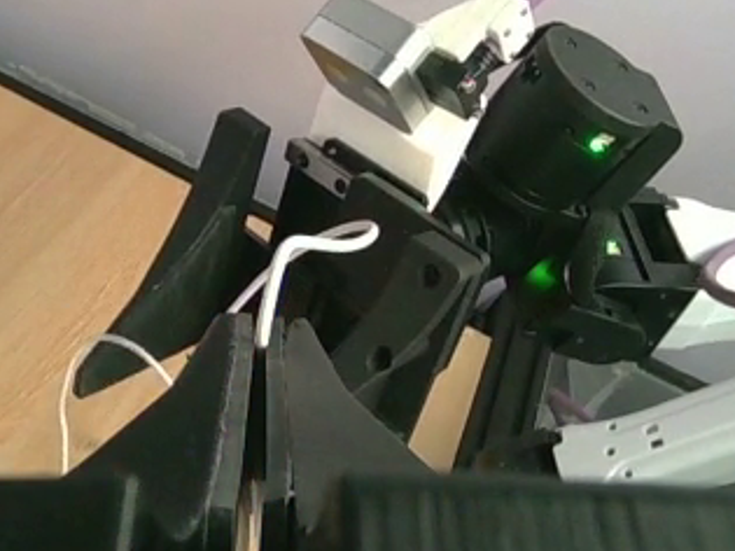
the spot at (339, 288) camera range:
35.3 centimeters
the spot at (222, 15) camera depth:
86.3 centimeters
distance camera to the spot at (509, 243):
40.0 centimeters
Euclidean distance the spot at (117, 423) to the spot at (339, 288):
42.2 centimeters
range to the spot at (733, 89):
78.0 centimeters
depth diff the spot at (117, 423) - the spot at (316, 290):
35.1 centimeters
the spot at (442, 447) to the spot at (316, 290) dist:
48.6 centimeters
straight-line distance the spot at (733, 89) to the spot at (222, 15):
45.6 centimeters
